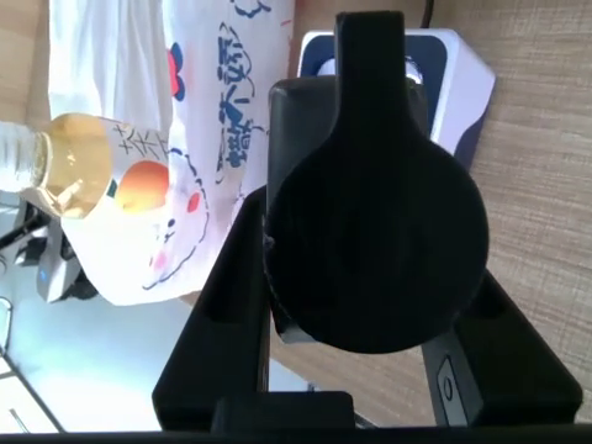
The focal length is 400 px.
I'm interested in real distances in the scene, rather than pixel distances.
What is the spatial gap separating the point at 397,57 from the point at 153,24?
36.4 centimetres

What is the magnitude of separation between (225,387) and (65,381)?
2.374 m

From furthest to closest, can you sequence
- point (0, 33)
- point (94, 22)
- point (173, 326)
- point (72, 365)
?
1. point (72, 365)
2. point (173, 326)
3. point (0, 33)
4. point (94, 22)

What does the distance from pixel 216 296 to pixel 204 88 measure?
19.9 cm

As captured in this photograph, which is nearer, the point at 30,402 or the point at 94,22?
the point at 94,22

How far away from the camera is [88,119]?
261mm

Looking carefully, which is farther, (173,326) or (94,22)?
(173,326)

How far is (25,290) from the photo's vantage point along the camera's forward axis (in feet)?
7.964

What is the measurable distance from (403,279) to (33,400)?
2.747 meters

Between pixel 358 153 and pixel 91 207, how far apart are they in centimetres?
24.6

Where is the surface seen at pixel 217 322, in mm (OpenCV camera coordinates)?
(-16, 20, 80)

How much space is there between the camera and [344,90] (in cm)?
6.4

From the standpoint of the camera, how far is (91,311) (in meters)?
1.922

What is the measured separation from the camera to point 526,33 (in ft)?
0.699

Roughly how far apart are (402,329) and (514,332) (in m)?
0.027

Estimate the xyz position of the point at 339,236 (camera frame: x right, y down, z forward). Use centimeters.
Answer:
(0.7, 0.2, 6.5)

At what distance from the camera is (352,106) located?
0.064 metres

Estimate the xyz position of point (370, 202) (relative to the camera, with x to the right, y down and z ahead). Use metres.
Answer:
(0.012, -0.003, 0.064)

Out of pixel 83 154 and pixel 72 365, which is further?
pixel 72 365

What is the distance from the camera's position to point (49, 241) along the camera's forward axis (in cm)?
173.1

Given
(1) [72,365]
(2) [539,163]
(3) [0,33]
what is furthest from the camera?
(1) [72,365]

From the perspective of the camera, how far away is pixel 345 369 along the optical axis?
263 millimetres

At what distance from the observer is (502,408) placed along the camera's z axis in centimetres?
6.5
